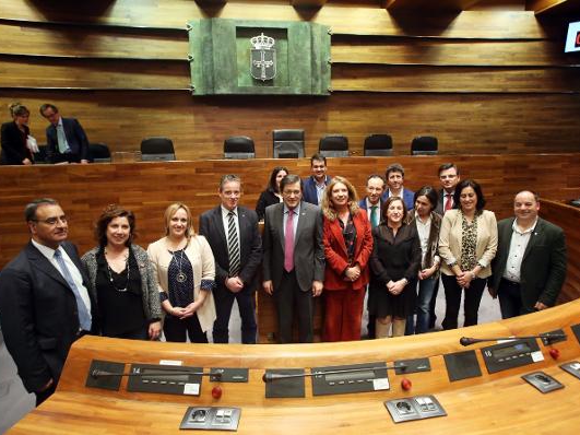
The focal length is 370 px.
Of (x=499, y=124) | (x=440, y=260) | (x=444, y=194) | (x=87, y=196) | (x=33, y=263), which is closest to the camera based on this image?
(x=33, y=263)

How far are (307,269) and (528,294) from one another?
137 cm

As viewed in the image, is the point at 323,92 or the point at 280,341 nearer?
the point at 280,341

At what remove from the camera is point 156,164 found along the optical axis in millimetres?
3879

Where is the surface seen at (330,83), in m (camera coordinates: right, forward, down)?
(0.66, 6.06, -2.18)

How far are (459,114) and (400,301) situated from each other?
206 inches

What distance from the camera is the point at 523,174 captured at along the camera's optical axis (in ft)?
15.4

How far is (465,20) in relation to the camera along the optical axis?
6.27 metres

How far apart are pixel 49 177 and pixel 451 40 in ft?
20.7

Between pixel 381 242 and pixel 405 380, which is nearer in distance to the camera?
pixel 405 380

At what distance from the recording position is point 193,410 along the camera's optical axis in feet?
3.93

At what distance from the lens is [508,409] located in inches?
46.1

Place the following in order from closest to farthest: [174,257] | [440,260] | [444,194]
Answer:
[174,257]
[440,260]
[444,194]

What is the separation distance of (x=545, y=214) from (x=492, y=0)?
4.45 m

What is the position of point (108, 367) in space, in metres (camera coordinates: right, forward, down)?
(-0.64, 1.31, 0.53)

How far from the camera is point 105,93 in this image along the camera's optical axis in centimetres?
553

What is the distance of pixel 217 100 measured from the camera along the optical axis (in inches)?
231

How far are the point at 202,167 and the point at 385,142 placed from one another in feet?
8.84

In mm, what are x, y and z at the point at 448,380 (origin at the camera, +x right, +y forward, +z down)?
(553, 1298, 570)

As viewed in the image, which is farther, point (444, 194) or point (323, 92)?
point (323, 92)

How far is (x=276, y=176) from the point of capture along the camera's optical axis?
321cm

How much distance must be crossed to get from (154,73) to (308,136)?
101 inches

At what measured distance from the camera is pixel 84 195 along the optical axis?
3750 mm
